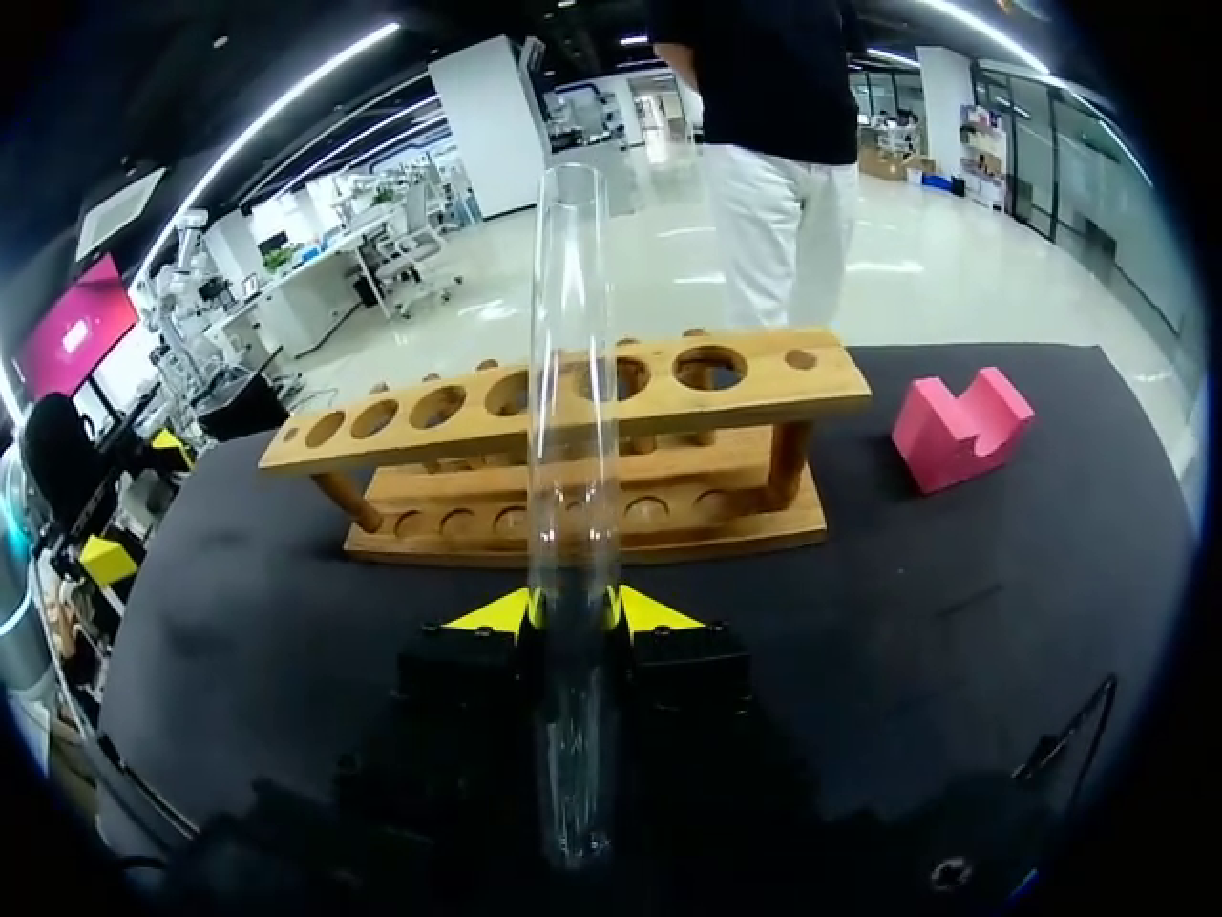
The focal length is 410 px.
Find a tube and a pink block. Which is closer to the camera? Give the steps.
Tube: pixel (575, 434), depth ≈ 9.2 cm
Pink block: pixel (927, 438), depth ≈ 13.8 cm
Comparison: 9.2 < 13.8
Answer: tube
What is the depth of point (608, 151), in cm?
286.6
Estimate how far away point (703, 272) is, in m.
2.068
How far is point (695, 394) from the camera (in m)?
0.106
